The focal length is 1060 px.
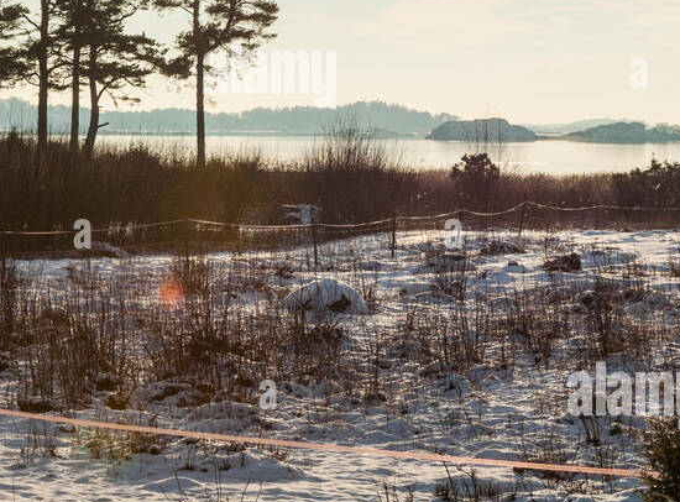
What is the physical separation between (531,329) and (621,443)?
161 inches

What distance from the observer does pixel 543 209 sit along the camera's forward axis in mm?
30693

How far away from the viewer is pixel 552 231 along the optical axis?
26.4m

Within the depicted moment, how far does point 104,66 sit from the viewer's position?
150ft

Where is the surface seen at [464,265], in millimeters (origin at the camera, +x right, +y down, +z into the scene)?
(2147, 222, 18858)

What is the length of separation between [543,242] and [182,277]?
9.03 meters

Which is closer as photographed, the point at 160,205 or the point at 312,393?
the point at 312,393

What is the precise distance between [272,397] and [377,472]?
2.45 metres

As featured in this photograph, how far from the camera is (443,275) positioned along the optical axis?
18.0 metres

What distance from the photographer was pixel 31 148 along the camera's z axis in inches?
1041

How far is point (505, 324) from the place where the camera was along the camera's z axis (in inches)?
562

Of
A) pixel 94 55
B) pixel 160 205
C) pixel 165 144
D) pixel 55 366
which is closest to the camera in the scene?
pixel 55 366

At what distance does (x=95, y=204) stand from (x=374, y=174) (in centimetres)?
840

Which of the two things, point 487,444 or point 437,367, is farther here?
point 437,367

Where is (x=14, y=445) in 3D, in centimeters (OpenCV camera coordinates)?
(-291, 173, 955)

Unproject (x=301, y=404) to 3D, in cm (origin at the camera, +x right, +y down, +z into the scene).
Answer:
(-41, 156, 1116)

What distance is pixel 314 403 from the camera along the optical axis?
36.8ft

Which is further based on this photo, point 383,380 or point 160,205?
point 160,205

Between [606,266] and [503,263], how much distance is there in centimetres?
173

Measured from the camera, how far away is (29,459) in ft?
29.9

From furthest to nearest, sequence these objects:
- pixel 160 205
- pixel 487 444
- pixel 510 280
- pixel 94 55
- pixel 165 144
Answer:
pixel 94 55, pixel 165 144, pixel 160 205, pixel 510 280, pixel 487 444

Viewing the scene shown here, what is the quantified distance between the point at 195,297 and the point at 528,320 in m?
4.72

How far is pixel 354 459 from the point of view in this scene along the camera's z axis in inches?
378
